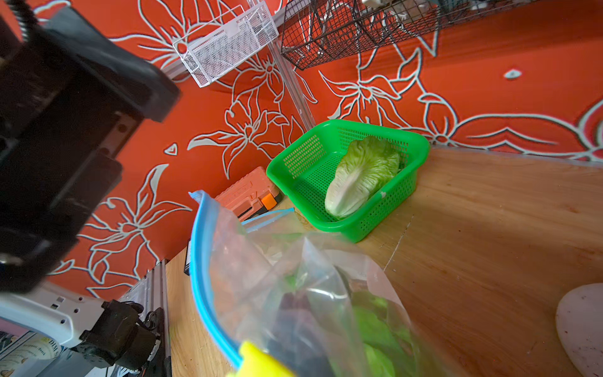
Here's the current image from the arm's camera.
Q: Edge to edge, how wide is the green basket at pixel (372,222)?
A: Approx. 10.5 inches.
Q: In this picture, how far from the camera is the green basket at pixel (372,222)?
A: Approx. 15.8 inches.
